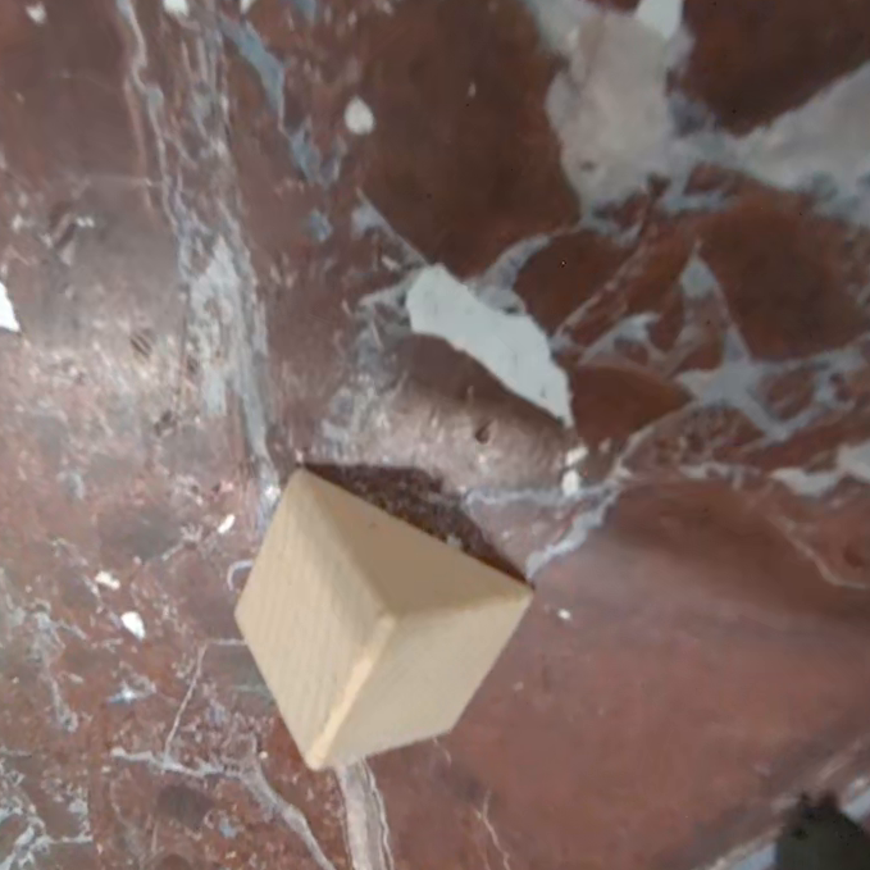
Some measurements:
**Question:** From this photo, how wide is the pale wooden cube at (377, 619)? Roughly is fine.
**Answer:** 0.04m

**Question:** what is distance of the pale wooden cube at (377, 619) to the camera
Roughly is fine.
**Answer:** 0.11m

